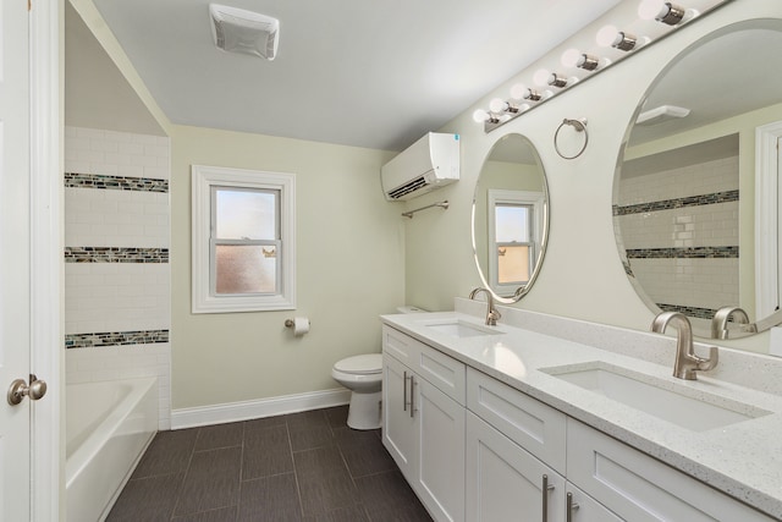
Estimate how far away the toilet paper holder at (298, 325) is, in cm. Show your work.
Opposite edges: (284, 325), (310, 325)
Physical span: about 21.3 cm
Span in the image = 310 - 284 = 26 px
Focal length: about 350 px
Depth = focal length * physical span / span in the image = 350 * 21.3 / 26 = 286.7 cm
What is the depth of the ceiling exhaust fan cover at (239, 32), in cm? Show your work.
Opposite edges: (211, 25), (279, 40)
Physical span: about 30.6 cm
Span in the image = sqrt((279 - 211)^2 + (40 - 25)^2) = 70 px
Depth = focal length * physical span / span in the image = 350 * 30.6 / 70 = 153.0 cm
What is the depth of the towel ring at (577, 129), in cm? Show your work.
Opposite edges: (570, 118), (570, 160)
Physical span: about 18.5 cm
Span in the image = 160 - 118 = 42 px
Depth = focal length * physical span / span in the image = 350 * 18.5 / 42 = 154.2 cm
